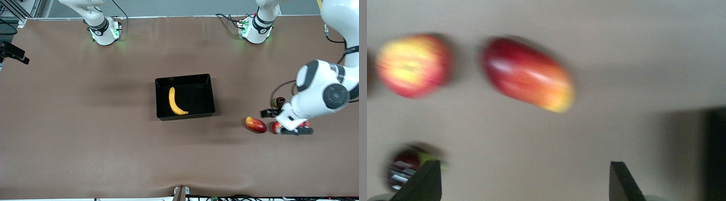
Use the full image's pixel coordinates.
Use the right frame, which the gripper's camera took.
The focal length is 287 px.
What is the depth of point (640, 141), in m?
0.410
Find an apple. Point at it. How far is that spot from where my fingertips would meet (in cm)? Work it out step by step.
Where the fingertips would meet: at (525, 176), depth ≈ 16.4 cm
Apple: at (415, 66), depth ≈ 31.7 cm
Ahead = object depth - fingertip depth = 31.7 - 16.4 = 15.3 cm
Right of the fingertips ≈ -13.1 cm
Down from the fingertips ≈ -6.5 cm
Distance = √(ahead² + right² + down²) = √(15.3² + (-13.1)² + (-6.5)²) = 21.2 cm
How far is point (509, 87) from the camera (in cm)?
33.3
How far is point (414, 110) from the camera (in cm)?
39.4
